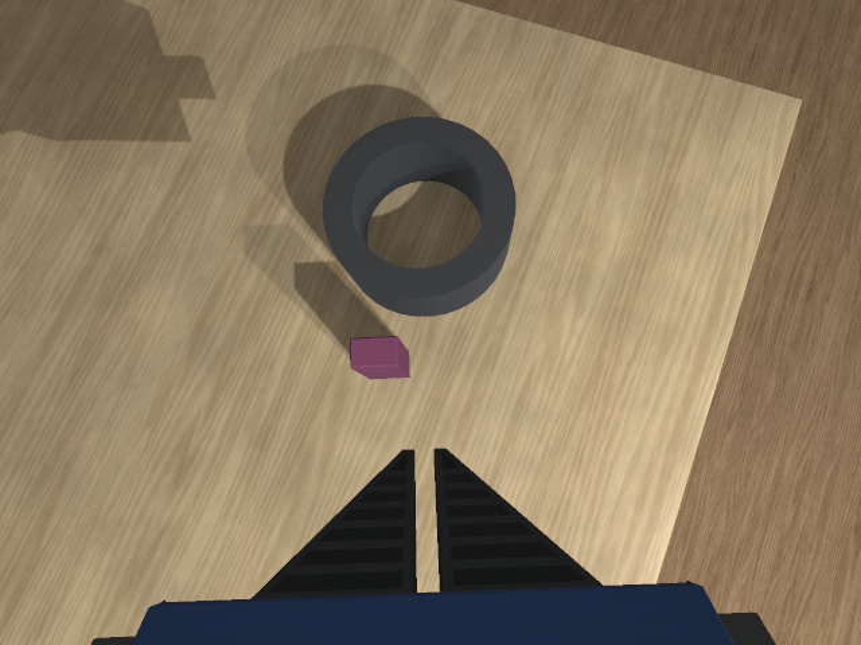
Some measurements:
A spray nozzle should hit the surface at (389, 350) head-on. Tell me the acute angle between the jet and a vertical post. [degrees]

~2°

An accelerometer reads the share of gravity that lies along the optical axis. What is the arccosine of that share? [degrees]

~12°

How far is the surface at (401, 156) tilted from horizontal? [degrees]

~90°

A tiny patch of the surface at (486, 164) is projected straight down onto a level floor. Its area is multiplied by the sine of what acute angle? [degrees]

~90°

